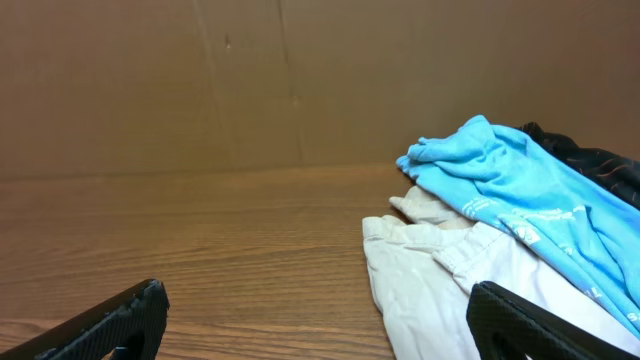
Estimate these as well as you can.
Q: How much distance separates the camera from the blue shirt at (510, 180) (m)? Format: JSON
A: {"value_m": 0.382}
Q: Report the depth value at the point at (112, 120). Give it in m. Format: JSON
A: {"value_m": 0.647}
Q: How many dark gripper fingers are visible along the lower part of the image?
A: Two gripper fingers.
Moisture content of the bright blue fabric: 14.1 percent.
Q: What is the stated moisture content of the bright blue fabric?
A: The stated moisture content of the bright blue fabric is 14.1 percent.
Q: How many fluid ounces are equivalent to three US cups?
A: Three US cups are equivalent to 24 US fluid ounces.
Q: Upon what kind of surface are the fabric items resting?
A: A brown wood-grain surface.
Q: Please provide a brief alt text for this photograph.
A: A pile of blue, white, beige and black fabric items lies on the right side of a brown wood-grain surface.
